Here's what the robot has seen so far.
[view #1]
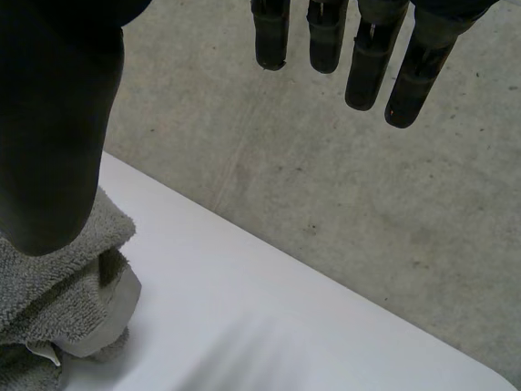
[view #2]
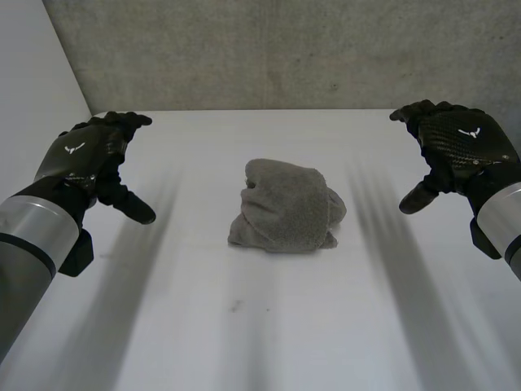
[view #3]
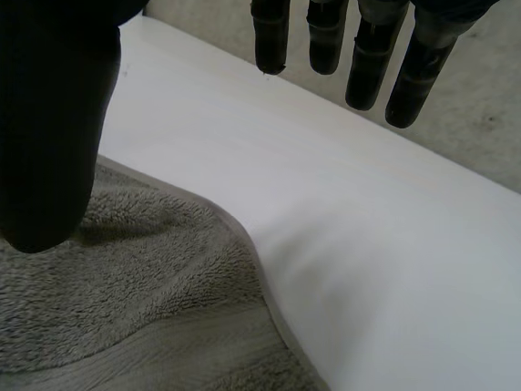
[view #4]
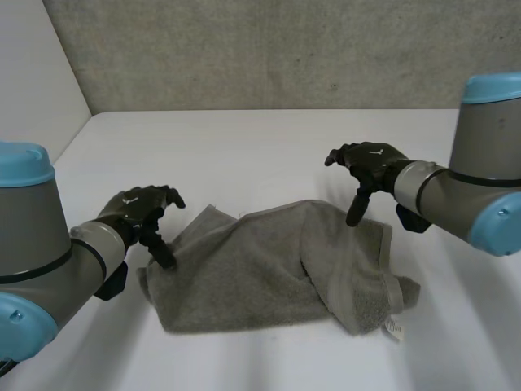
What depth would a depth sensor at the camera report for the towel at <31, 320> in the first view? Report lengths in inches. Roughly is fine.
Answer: 10 inches.
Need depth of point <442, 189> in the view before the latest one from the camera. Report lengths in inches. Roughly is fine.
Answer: 18 inches.
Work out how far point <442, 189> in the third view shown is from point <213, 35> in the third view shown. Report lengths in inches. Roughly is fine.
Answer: 22 inches.
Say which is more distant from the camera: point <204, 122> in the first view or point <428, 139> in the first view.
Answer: Point <204, 122> in the first view.
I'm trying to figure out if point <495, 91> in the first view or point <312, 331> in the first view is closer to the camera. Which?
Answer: Point <312, 331> in the first view.
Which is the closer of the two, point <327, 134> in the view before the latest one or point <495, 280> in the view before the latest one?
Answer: Point <495, 280> in the view before the latest one.
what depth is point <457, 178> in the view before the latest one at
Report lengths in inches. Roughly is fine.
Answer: 20 inches.
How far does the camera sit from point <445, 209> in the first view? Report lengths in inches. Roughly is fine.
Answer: 25 inches.
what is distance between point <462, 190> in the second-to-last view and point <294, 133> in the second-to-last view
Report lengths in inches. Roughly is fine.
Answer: 9 inches.
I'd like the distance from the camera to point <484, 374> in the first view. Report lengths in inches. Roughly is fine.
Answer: 24 inches.
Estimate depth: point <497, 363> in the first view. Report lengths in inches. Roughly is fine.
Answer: 25 inches.
